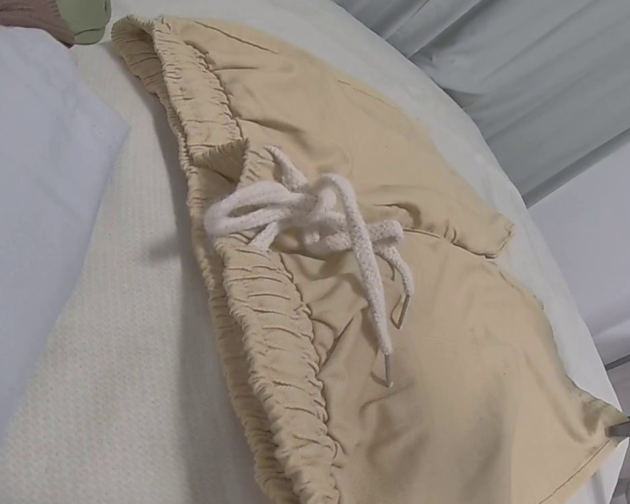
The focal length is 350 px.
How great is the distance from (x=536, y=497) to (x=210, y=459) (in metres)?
0.248

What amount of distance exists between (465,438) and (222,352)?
0.455ft

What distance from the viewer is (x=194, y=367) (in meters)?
0.109

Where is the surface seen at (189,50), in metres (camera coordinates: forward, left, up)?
(0.195, 0.070, 0.120)

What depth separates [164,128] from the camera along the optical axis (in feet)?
0.583

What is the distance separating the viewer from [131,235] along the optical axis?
130 millimetres

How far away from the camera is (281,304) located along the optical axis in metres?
0.127

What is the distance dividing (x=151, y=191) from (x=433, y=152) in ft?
1.356

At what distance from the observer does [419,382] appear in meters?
0.161

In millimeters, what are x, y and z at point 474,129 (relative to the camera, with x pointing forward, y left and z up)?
(1366, -625, 518)

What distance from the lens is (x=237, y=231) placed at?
0.136 m

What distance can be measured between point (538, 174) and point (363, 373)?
2.204m

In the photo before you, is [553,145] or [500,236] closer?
[500,236]

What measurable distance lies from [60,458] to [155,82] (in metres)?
0.192

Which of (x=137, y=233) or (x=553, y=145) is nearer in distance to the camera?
(x=137, y=233)

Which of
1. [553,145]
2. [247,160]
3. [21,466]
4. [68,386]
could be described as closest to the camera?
[21,466]

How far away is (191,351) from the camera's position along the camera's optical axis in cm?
11.3

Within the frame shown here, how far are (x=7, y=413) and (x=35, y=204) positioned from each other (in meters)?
0.061

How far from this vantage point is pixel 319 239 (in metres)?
0.155

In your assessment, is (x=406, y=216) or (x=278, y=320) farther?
(x=406, y=216)

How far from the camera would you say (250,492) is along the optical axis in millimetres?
92

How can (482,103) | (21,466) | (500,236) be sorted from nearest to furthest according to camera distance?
(21,466) < (500,236) < (482,103)

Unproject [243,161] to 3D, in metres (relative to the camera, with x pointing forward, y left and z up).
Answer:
(0.152, 0.030, 0.039)
